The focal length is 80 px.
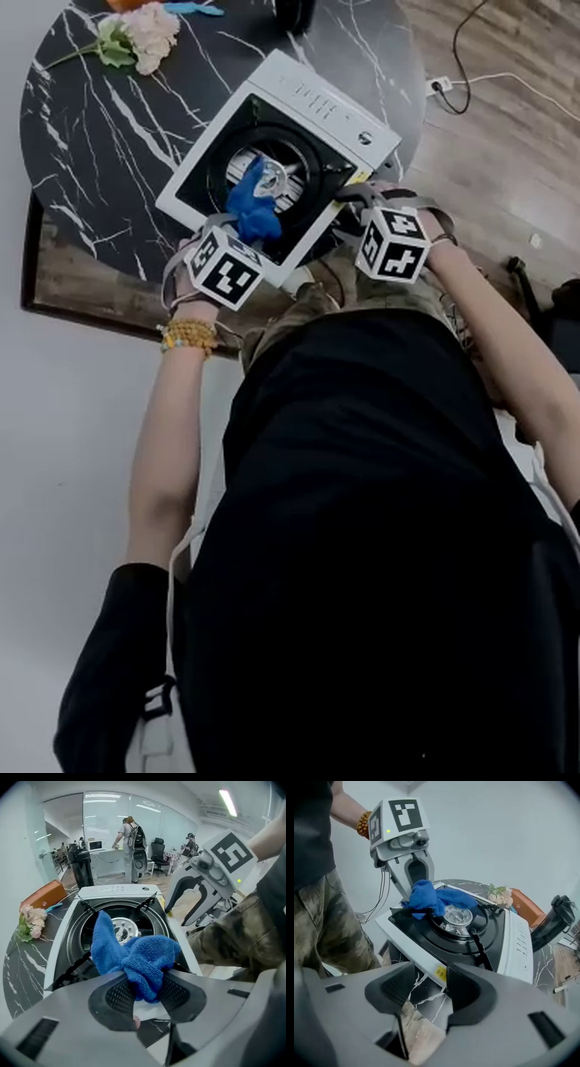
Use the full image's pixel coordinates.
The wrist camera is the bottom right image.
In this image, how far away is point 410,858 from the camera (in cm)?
12.5

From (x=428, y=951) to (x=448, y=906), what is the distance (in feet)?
0.383

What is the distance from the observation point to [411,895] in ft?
0.466

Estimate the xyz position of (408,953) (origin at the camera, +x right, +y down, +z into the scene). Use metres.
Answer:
(-0.042, 0.043, 0.116)

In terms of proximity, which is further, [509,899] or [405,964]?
[509,899]

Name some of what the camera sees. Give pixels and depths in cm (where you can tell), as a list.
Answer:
- black jug [551,921]
- round burner [456,917]: 18.4 cm

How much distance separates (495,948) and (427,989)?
0.503ft

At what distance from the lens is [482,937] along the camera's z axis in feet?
0.459

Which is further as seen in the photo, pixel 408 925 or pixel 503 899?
pixel 503 899

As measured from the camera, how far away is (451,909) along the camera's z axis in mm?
193

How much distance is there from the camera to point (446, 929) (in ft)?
0.519

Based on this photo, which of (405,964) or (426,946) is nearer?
(405,964)

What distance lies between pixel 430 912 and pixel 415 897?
1.43 inches

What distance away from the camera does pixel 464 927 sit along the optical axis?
15.8cm

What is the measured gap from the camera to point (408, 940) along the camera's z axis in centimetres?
13.0

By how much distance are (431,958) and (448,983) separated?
0.039m

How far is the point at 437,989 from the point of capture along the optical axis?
0.152 meters

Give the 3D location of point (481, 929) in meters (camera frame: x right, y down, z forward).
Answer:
(0.086, 0.010, 0.154)
